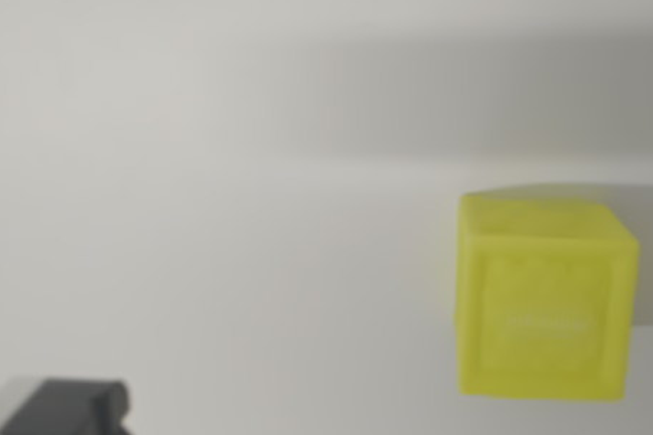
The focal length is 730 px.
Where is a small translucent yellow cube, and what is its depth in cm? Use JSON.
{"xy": [545, 264], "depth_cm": 22.7}
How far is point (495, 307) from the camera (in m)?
0.23
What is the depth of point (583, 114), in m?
0.26
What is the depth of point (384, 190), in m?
0.27
